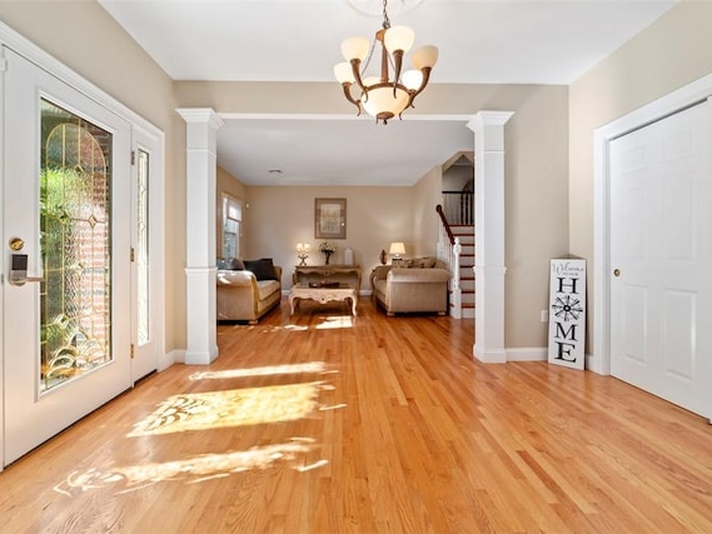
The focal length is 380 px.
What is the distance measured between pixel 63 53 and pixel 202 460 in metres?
2.27

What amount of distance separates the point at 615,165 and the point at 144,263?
3.82m

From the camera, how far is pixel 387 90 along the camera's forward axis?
88.2 inches

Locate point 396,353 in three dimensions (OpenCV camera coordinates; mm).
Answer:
(396, 862, 3767)

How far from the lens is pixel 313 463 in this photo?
5.67ft

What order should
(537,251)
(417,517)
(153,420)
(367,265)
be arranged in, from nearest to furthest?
(417,517)
(153,420)
(537,251)
(367,265)

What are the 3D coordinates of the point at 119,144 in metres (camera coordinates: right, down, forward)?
(-1.62, -0.84, 2.54)

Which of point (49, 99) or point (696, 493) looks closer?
point (696, 493)

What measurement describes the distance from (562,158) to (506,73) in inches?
36.7

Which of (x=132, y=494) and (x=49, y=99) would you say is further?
(x=49, y=99)

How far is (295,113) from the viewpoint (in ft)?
11.1

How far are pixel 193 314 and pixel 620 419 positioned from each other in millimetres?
3240

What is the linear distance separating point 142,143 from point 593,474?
346 centimetres

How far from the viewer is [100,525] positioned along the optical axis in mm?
1299

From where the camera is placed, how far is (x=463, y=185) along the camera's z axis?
8880mm

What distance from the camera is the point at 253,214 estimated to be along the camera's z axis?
903 centimetres

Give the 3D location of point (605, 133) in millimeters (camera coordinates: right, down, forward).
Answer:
(1993, -1073, 3070)

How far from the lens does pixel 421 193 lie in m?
8.34

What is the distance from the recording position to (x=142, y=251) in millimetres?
2905

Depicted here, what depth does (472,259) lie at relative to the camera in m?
6.50

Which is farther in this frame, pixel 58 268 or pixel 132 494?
pixel 58 268

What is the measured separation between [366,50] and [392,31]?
0.58 feet

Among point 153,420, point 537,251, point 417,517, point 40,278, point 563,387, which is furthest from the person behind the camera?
point 537,251
